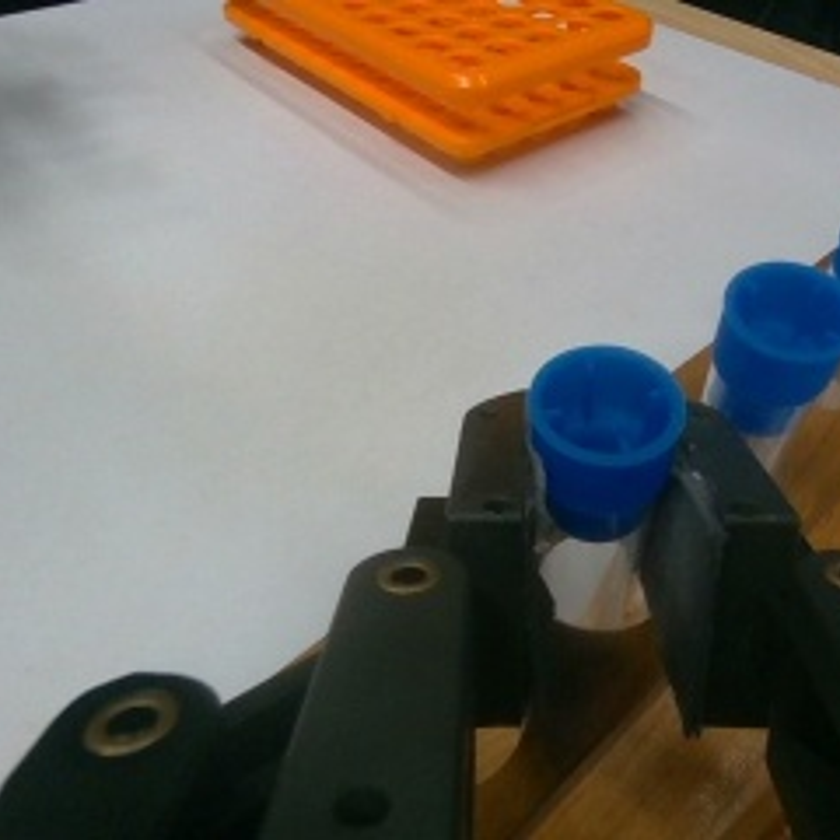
Measured end to end, the blue-capped tube at (789, 313) is approximately 0.02m.
The depth of the blue-capped tube at (789, 313) is 0.08m.
